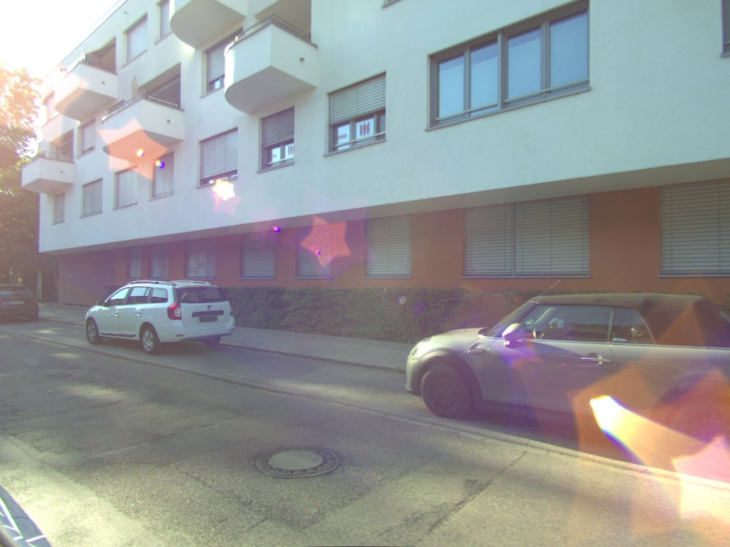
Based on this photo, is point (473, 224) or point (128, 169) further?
point (128, 169)

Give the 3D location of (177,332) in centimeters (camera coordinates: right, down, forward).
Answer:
(-382, 116, 921)

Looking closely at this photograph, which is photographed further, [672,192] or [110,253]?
[110,253]

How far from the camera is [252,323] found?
13246mm

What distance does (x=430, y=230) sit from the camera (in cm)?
1101

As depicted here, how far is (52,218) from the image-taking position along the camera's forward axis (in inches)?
975

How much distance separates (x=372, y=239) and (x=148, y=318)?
19.1ft

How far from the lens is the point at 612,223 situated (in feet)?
27.9

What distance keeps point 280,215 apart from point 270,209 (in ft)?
2.13

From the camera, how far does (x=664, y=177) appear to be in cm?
806

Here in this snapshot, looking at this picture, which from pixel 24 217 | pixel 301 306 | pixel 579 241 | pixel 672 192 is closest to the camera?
pixel 672 192

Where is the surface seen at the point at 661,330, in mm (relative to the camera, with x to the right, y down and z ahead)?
(2636, 495, 4081)

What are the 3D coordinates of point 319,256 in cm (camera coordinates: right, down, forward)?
(-136, -50, 1366)

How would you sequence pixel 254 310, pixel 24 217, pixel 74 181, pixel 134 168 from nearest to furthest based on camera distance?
pixel 254 310 → pixel 134 168 → pixel 74 181 → pixel 24 217

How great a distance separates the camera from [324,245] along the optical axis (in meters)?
13.5

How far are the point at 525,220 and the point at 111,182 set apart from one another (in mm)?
17784

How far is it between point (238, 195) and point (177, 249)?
676 centimetres

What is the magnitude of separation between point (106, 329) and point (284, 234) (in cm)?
572

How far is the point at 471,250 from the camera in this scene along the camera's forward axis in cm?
1048

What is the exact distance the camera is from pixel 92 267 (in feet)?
81.6

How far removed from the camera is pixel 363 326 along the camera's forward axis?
11.7m

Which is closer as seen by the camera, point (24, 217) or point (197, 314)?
point (197, 314)

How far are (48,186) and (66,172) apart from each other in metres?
2.99
